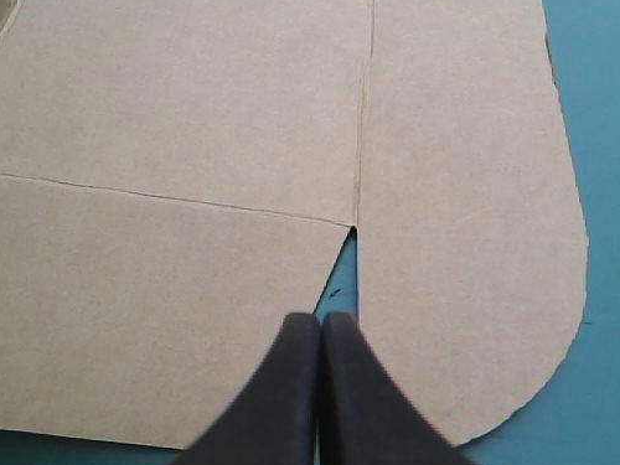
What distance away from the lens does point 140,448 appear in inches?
8.23

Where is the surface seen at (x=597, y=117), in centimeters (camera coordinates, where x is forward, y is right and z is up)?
(30.4, 14.3, 5.8)

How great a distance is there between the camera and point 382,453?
75 mm

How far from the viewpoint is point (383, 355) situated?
9.09 inches

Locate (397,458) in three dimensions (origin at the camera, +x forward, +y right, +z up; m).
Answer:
(0.074, 0.010, -0.026)

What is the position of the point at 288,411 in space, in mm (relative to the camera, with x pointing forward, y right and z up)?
(85, -3, -24)

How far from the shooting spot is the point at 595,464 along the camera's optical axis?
0.219 meters

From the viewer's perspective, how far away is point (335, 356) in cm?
10.0

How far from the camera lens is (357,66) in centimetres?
29.7

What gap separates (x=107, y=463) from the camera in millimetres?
207

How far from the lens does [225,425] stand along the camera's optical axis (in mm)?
81

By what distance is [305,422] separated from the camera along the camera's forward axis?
3.29 inches
